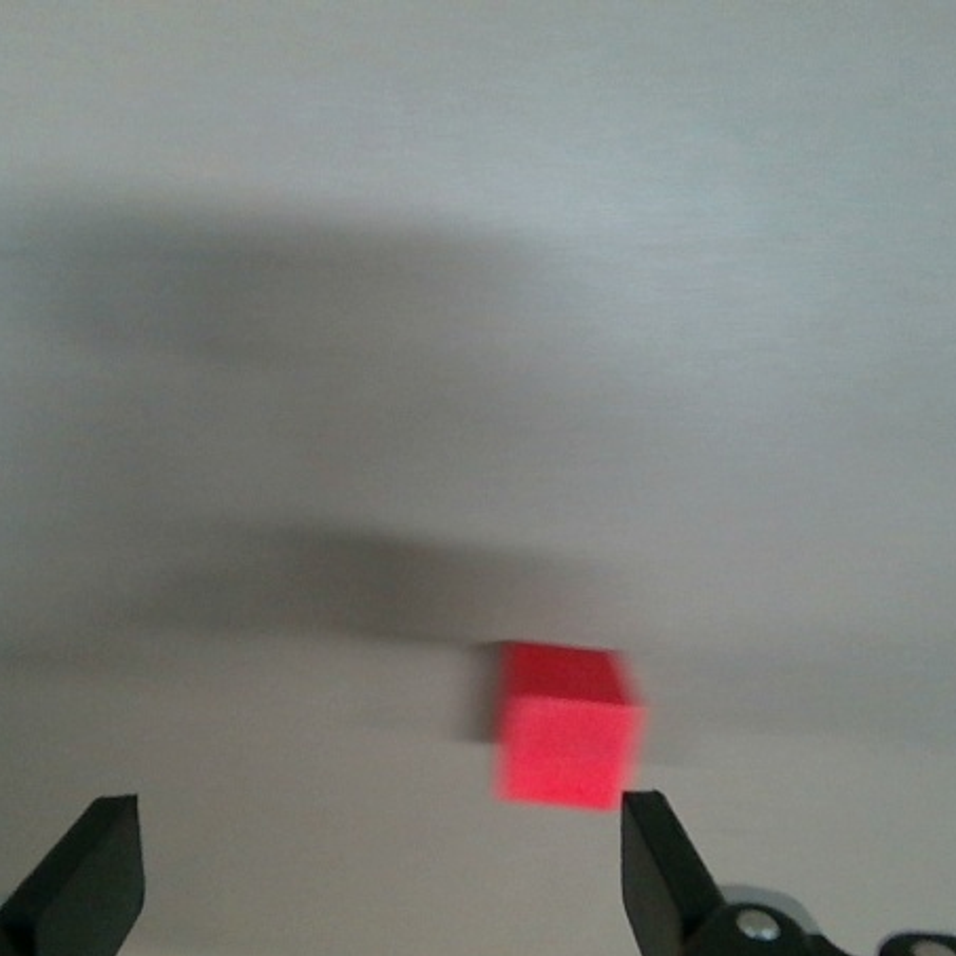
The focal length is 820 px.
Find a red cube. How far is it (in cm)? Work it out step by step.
Location: (570, 731)
Opposite edges: (556, 804), (572, 647)
Size in pixels = sqrt((572 - 556)^2 + (804 - 647)^2) = 158 px
Real size ≈ 4.5 cm
Depth = focal length * real size / size in pixels = 820 * 4.5 / 158 = 23.4 cm
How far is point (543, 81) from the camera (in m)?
0.202
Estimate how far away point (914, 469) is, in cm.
22.9
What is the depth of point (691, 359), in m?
0.222
